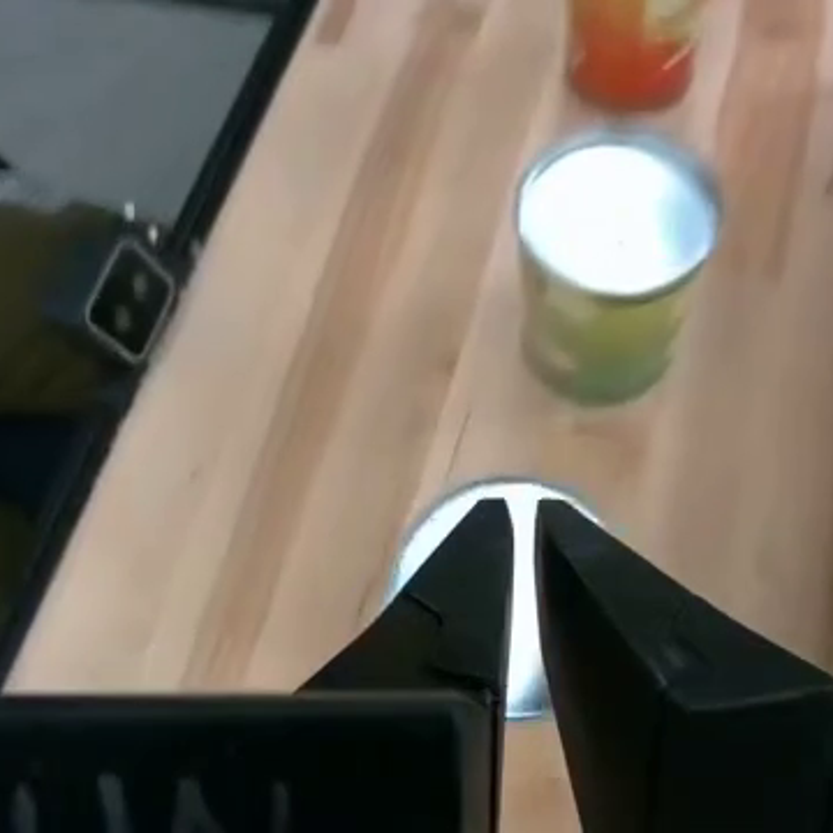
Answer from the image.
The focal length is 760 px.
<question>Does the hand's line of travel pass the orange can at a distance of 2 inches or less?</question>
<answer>no</answer>
